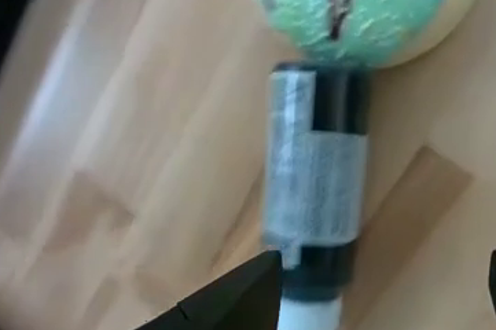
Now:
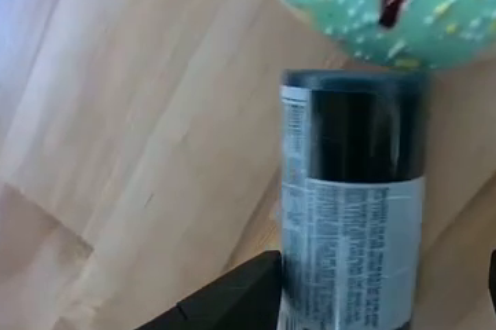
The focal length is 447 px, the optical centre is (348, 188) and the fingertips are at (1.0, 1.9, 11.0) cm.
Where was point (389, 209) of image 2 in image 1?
[346, 152]
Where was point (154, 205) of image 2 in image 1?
[183, 181]
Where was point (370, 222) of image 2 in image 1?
[335, 162]
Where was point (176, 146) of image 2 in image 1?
[200, 138]
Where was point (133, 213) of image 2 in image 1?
[168, 188]
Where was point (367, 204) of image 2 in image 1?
[331, 148]
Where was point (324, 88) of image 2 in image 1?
[301, 70]
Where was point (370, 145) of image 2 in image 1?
[330, 109]
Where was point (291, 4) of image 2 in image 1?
[277, 30]
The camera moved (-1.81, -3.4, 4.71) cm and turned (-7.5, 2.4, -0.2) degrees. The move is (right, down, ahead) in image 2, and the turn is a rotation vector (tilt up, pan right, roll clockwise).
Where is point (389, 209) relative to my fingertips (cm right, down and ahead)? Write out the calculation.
Same point in image 1: (346, 152)
Lens distortion: small
Without the rotation = (346, 152) rotated by (7.5, -2.4, 0.2) degrees = (327, 92)
Disparity in y = 92 - 209 = -117 px
Pixels from centre = 92 - 188 = -96 px
Depth = (focal length * move down - pixels from centre * move ahead) / disparity = (447 * (-3.4) - (-96) * 4.71) / (-117) = (-1519.8 - (-452.16)) / (-117) = -1067.64 / (-117) = 9.1 cm
Right of the camera = (x - centre x) * depth / focal length = (389 - 348) * 9.1 / 447 = 0.8 cm
Down from the camera = (y - centre y) * depth / focal length = (209 - 188) * 9.1 / 447 = 0.4 cm
Offset = (right, down, depth) - fingertips = (0.8, 0.4, 9.1) - (1.0, 1.9, 11.0) = (-0.2, -1.5, -1.9) cm
If I closed now, would that point be between the fingertips? no
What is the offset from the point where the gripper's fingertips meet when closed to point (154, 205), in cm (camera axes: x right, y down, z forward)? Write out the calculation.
Same point in image 1: (183, 181)
Lens distortion: small
Without the rotation = (183, 181) rotated by (7.5, -2.4, 0.2) degrees = (160, 121)
Disparity in y = 121 - 205 = -84 px
Pixels from centre = 121 - 188 = -67 px
Depth = (focal length * move down - pixels from centre * move ahead) / disparity = (447 * (-3.4) - (-67) * 4.71) / (-84) = (-1519.8 - (-315.57)) / (-84) = -1204.23 / (-84) = 14.3 cm
Right of the camera = (x - centre x) * depth / focal length = (154 - 348) * 14.3 / 447 = -6.2 cm
Down from the camera = (y - centre y) * depth / focal length = (205 - 188) * 14.3 / 447 = 0.5 cm
Offset = (right, down, depth) - fingertips = (-6.2, 0.5, 14.3) - (1.0, 1.9, 11.0) = (-7.2, -1.4, 3.3) cm
If I closed now, would that point be between the fingertips? no
